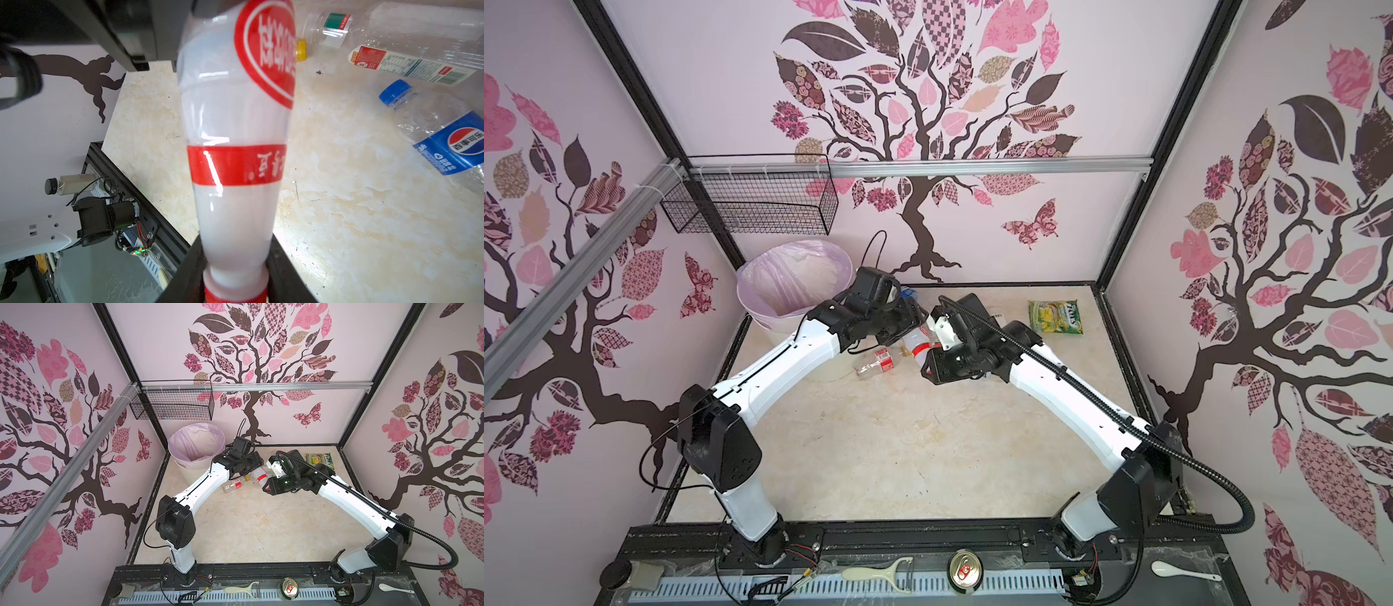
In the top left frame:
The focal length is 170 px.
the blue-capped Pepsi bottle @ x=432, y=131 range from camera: 19.3 centimetres
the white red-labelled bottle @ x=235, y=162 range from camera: 5.9 centimetres
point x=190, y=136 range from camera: 6.4 centimetres
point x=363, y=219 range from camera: 25.0 centimetres
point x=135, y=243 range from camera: 46.1 centimetres
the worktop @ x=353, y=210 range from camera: 25.5 centimetres
